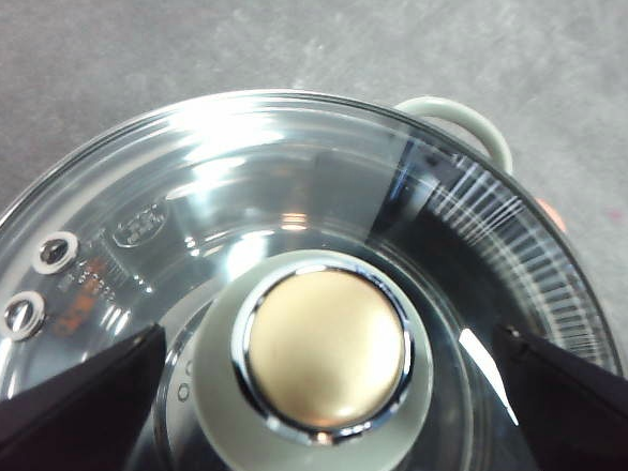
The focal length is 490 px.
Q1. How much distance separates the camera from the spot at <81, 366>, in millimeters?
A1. approx. 105 millimeters

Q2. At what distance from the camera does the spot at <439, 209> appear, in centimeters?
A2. approx. 23.5 centimeters

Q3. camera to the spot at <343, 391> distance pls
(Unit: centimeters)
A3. approx. 12.1 centimeters

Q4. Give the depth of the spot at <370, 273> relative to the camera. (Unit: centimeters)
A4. approx. 13.7 centimeters

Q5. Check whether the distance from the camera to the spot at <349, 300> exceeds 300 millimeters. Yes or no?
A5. no

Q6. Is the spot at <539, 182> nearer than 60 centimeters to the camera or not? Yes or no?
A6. yes

